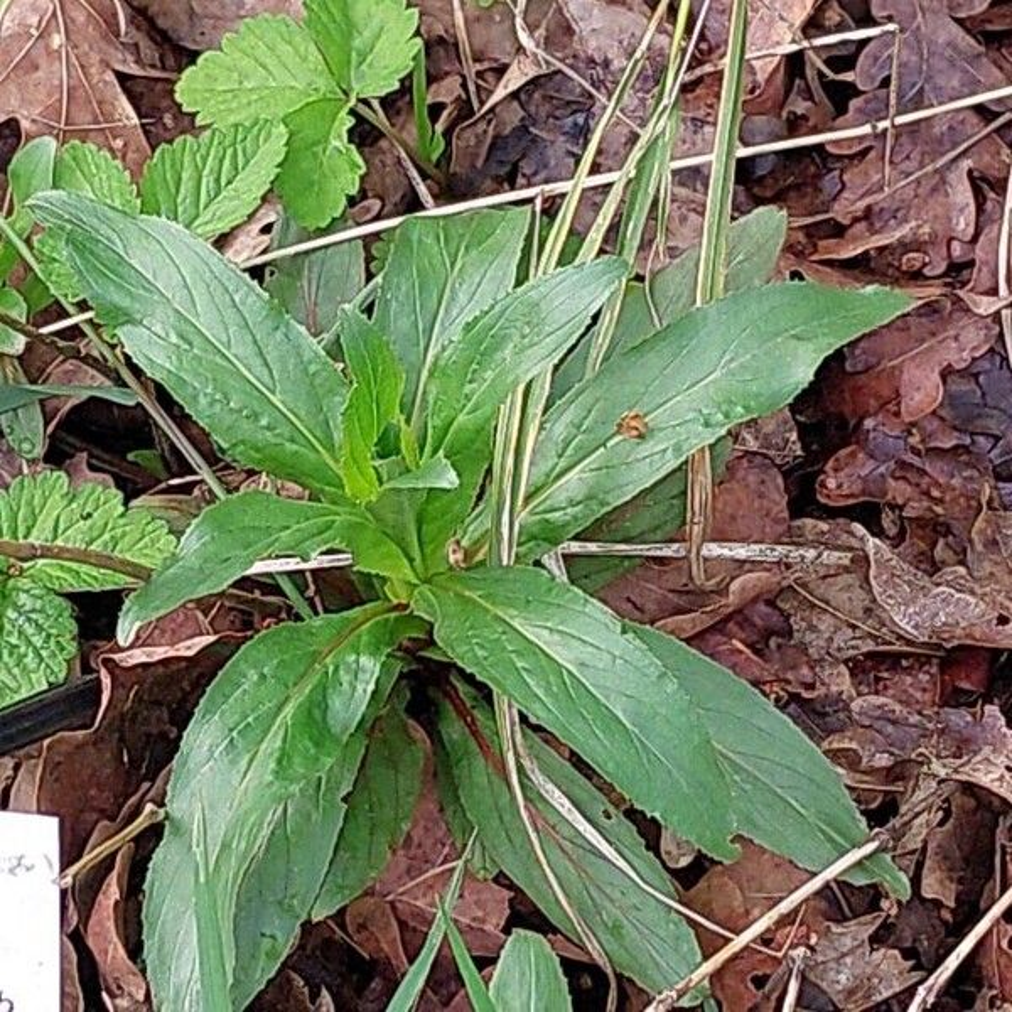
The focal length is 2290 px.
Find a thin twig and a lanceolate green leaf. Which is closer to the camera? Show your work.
Thin twig: pixel (722, 552), depth ~ 58.4 cm
Lanceolate green leaf: pixel (685, 397), depth ~ 52.2 cm
Compare the depths: 52.2 < 58.4
Closer to the camera: lanceolate green leaf
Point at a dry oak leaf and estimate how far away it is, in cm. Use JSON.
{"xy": [916, 204], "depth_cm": 62.3}
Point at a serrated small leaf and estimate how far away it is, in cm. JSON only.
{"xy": [258, 790], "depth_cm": 50.2}
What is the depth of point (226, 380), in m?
0.524
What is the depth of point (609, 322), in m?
0.567
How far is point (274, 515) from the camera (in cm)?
51.1
